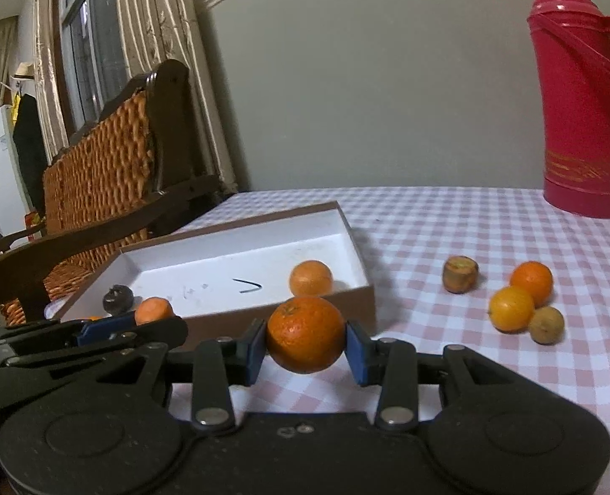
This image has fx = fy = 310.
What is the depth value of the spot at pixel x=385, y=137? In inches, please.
22.5 inches
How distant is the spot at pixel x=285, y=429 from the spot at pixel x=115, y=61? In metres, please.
1.632 metres
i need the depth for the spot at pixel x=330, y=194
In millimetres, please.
598 millimetres
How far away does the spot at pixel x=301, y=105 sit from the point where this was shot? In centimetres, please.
63.5 centimetres
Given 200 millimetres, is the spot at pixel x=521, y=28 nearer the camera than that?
No
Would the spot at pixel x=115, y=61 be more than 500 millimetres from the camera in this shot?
Yes
